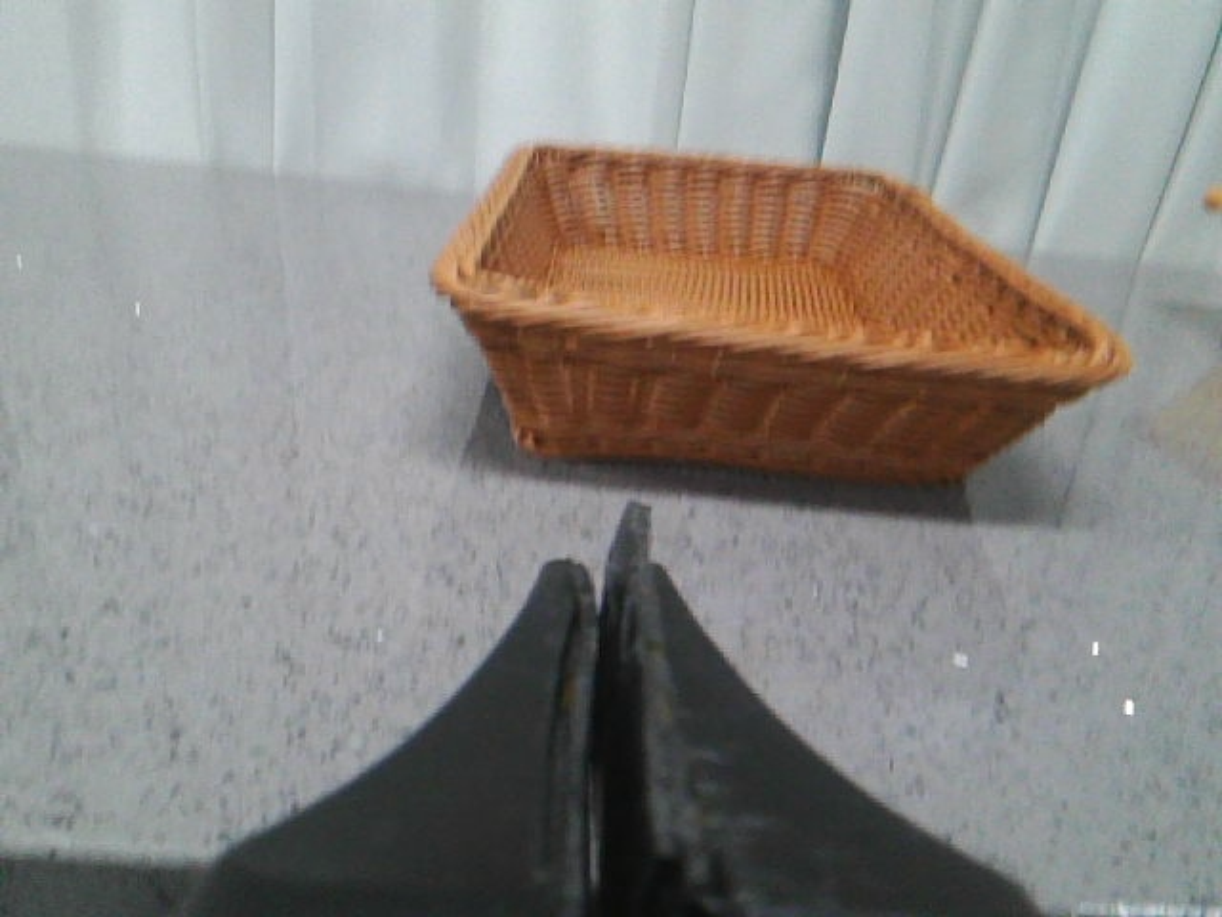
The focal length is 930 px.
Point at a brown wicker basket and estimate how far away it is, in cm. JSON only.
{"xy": [764, 325], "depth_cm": 29.7}
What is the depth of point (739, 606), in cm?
27.3
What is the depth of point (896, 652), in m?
0.260
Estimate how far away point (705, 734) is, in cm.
7.1
